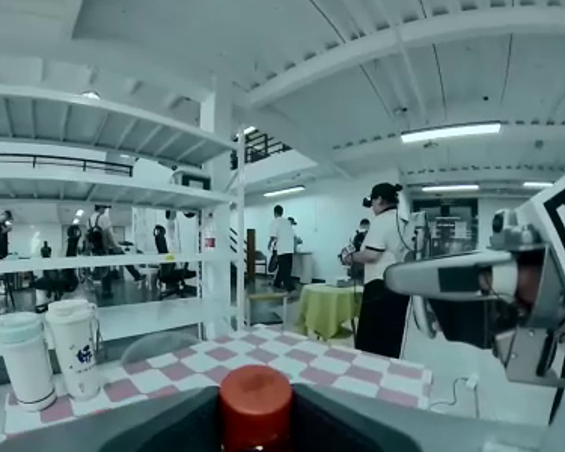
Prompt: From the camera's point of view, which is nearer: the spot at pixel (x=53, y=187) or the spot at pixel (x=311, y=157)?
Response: the spot at pixel (x=53, y=187)

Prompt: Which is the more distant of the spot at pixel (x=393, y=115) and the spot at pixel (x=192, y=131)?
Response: the spot at pixel (x=393, y=115)

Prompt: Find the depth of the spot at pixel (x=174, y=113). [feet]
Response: 19.5 ft

